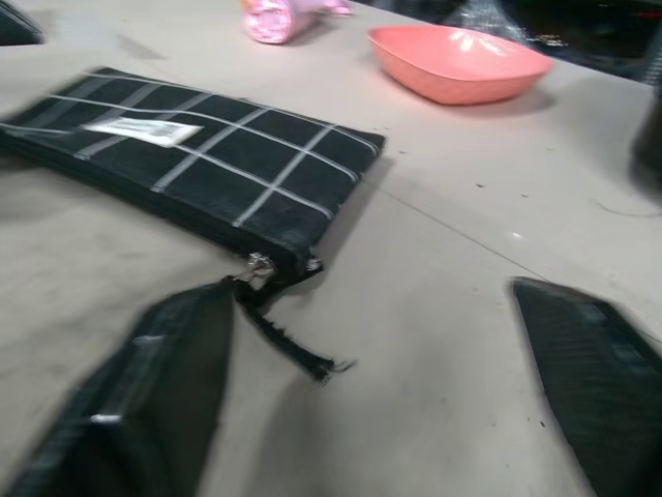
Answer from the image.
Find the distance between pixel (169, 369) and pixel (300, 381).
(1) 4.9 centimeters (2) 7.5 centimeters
2
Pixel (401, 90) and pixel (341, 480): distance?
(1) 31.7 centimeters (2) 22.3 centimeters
1
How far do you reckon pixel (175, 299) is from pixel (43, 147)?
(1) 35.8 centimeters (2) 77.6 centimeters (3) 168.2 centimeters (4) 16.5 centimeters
4
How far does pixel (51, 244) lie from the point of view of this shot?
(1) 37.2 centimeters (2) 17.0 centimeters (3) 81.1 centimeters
2
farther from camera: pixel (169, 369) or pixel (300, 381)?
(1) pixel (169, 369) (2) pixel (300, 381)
2
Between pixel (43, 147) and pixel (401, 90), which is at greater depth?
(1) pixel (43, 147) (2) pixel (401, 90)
2
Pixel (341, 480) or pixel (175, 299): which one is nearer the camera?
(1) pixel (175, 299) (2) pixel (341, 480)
1
